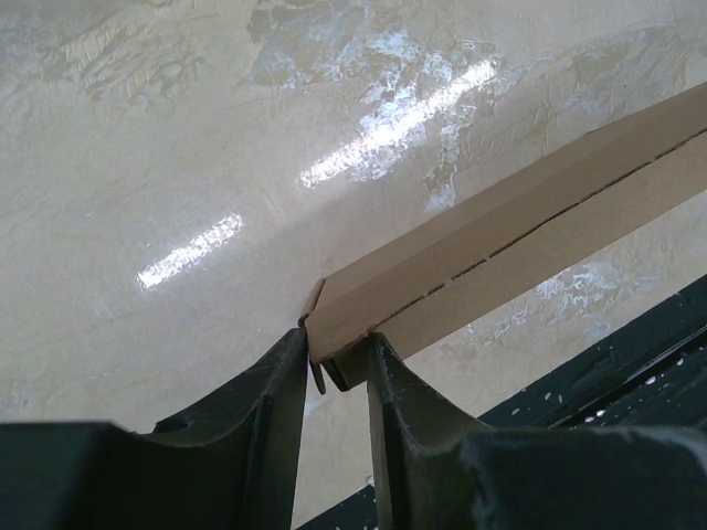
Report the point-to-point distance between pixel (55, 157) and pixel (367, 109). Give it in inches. 7.8
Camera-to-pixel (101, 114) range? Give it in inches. 10.4
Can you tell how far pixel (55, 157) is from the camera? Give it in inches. 10.5
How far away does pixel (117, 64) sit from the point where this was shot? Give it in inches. 10.3
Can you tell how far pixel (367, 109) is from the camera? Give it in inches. 10.7
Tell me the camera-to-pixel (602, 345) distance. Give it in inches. 11.6
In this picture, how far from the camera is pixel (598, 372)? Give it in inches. 11.7
